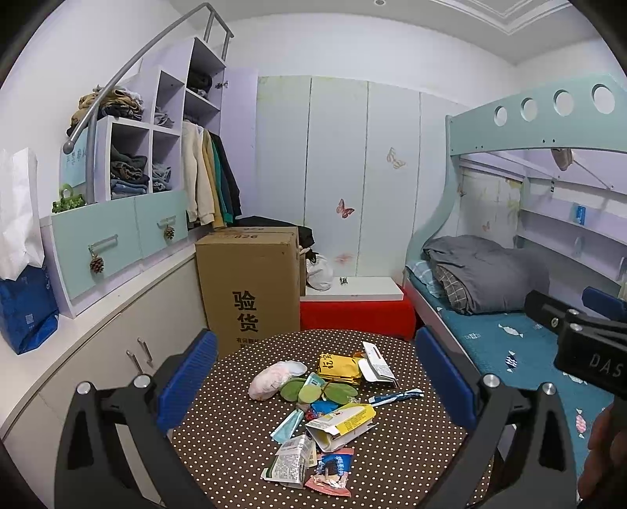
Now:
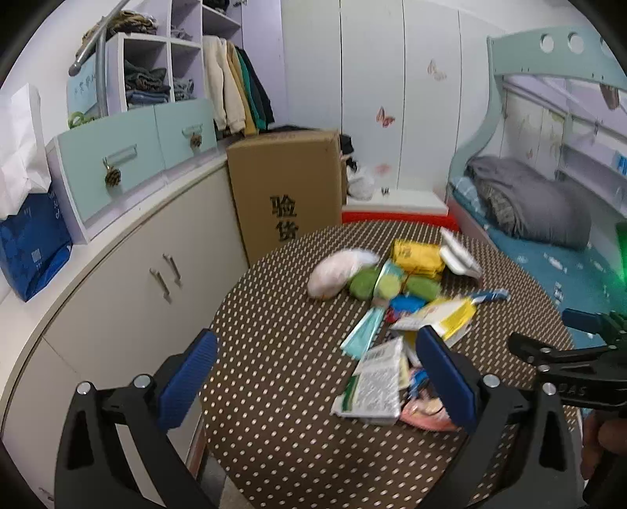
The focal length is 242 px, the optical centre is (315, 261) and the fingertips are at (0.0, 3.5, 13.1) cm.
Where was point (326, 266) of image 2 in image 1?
[262, 377]
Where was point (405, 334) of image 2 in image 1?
[314, 430]
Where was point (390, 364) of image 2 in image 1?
[295, 451]
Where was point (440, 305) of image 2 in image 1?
[346, 410]
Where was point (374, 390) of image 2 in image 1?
[284, 466]
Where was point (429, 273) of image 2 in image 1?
[348, 380]
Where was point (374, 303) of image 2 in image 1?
[298, 406]
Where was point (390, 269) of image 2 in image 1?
[313, 379]
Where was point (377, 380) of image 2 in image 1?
[287, 460]
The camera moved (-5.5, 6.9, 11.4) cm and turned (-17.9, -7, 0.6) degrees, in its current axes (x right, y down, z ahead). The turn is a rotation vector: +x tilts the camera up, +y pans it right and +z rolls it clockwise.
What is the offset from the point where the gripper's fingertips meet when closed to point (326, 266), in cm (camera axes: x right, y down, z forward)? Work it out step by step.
Same point in image 1: (262, 377)
Lens distortion: too large to triangulate
Estimated depth ≈ 30.5 cm
Right of the camera = (x - centre x) * depth / focal length = (326 - 315) * 30.5 / 242 = 1.4 cm
Down from the camera = (y - centre y) * depth / focal length = (266 - 261) * 30.5 / 242 = 0.6 cm
Offset = (right, down, depth) - fingertips = (1.4, 0.6, 30.5) - (0.0, 3.5, 13.1) = (1.4, -2.9, 17.4) cm
Between the fingers? no
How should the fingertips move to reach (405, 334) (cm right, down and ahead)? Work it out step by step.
Same point in image 1: (314, 430)
Lens distortion: too large to triangulate
Estimated depth ≈ 23.7 cm
Right of the camera ≈ 9.6 cm
Down from the camera ≈ 7.8 cm
Offset = (right, down, depth) - fingertips = (9.6, 7.8, 23.7) - (0.0, 3.5, 13.1) = (9.6, 4.3, 10.6) cm
Between the fingers? no
